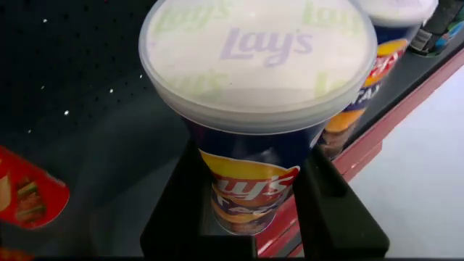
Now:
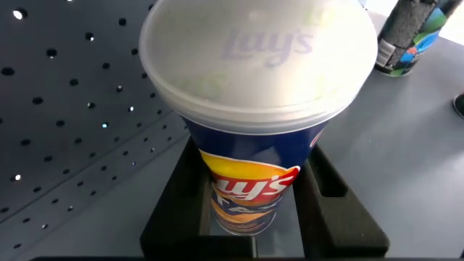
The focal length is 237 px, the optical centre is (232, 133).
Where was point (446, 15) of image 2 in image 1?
out of view
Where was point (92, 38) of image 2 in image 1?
out of view
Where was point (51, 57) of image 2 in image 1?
out of view
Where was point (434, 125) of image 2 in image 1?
hidden
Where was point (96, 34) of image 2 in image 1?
out of view
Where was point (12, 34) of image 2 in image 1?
out of view
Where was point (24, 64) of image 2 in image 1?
out of view
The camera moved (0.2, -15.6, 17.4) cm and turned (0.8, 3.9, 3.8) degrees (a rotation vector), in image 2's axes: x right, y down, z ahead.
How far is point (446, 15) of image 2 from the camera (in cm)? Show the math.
Match in image 1: out of view, so can't triangulate
Depth by eye ≈ 27.4 cm
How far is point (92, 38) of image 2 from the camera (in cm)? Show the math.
Match in image 1: out of view, so can't triangulate
Depth by eye ≈ 18.1 cm
